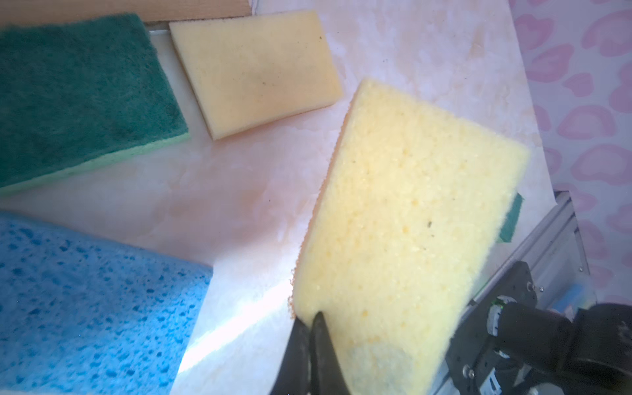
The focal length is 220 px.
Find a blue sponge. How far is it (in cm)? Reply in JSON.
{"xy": [99, 302], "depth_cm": 12.7}
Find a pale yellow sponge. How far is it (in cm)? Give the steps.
Pixel: (418, 194)
Opposite edges: (313, 216), (473, 281)
Size in pixels = sqrt((473 - 313)^2 + (281 - 216)^2) = 173 px
Real size: about 6.8 cm
Distance = focal length * real size / size in pixels = 220 * 6.8 / 173 = 8.6 cm
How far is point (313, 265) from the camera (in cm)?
8.2
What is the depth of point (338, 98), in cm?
19.4
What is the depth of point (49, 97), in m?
0.116
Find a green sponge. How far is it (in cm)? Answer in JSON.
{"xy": [89, 106], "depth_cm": 12.3}
